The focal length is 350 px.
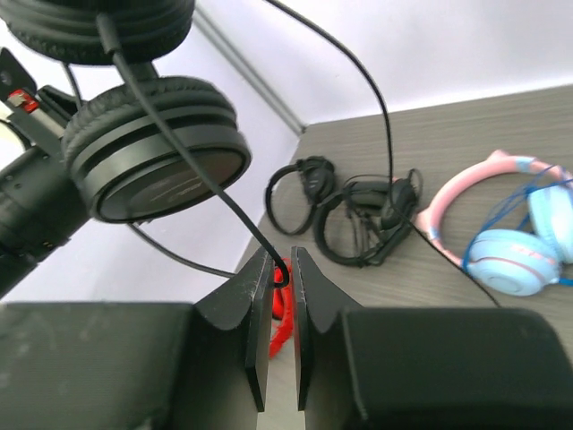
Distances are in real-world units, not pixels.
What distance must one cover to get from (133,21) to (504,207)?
1.699 feet

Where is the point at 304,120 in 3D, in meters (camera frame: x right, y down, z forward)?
(0.045, -0.251, 0.936)

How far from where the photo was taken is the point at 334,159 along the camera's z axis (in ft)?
2.568

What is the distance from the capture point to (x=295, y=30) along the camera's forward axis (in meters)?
0.685

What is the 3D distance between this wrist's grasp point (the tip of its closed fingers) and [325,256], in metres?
0.467

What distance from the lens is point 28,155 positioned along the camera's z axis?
0.714ft

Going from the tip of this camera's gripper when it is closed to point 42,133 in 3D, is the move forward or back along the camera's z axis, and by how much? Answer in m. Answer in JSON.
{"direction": "forward", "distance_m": 0.063}

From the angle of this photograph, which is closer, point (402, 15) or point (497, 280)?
point (497, 280)

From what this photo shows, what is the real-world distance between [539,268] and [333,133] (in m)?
0.552

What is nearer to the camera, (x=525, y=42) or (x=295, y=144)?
(x=525, y=42)

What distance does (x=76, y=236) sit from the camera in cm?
63.8

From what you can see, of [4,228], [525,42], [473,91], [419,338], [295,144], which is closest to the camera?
[419,338]

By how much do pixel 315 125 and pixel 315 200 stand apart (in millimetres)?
298

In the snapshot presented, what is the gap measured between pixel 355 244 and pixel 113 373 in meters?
0.591

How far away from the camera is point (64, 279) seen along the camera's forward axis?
0.632 metres

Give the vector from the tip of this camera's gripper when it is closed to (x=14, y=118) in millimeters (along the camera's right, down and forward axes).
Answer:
(-165, -77, 64)

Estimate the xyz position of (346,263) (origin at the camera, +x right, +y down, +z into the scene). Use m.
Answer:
(0.098, 0.082, 0.582)

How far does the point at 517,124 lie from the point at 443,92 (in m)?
0.156

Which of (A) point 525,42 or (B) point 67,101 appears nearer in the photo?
(B) point 67,101

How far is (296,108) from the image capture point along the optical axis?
909 millimetres

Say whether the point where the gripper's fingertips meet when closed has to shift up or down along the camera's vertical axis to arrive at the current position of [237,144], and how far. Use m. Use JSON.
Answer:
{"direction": "up", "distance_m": 0.044}

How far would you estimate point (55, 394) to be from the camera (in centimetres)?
3.0

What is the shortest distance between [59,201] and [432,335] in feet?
0.793

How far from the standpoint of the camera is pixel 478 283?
0.456m

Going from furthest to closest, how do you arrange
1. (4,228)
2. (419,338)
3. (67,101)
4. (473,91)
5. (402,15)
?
(473,91) > (402,15) > (67,101) > (4,228) > (419,338)

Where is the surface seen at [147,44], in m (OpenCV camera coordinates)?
(-0.053, -0.064, 0.131)

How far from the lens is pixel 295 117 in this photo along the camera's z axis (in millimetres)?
938
